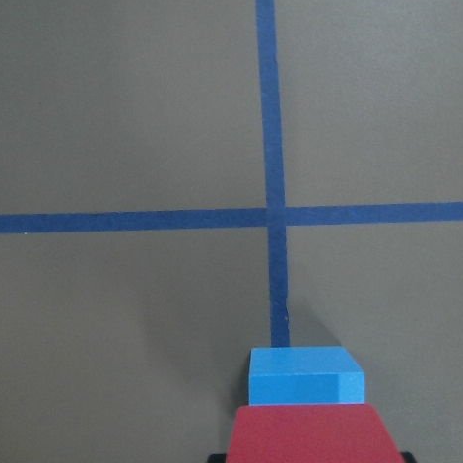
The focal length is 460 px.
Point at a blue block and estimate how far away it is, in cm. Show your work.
Position in the image: (306, 373)
Edge pixels: (249, 376), (364, 374)
Apparent size = √((364 - 249)² + (376 - 374)²) = 115 px
True size ≈ 4.9 cm
Depth = focal length · true size / apparent size = 460 · 4.9 / 115 = 19.6 cm
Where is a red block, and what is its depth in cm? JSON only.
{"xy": [304, 433], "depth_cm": 14.9}
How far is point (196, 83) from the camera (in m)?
0.244
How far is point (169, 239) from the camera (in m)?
0.243
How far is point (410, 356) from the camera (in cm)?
24.6
